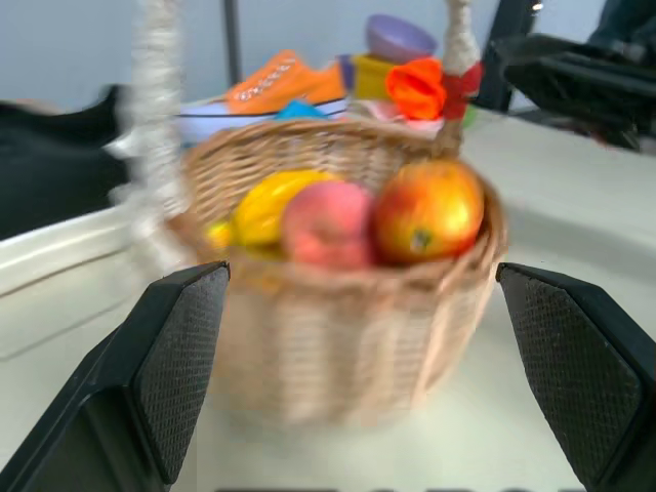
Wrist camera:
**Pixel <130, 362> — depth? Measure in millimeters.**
Estimated at 60 millimeters.

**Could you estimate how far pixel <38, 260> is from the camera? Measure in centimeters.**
The camera is 29.2 centimeters from pixel <38, 260>.

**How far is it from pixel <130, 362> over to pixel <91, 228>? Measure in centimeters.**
That's roughly 29.3 centimeters.

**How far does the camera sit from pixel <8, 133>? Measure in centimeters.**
Roughly 28.4 centimeters.

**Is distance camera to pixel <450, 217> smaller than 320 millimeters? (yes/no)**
yes

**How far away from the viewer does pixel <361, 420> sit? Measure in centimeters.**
Roughly 21.3 centimeters.

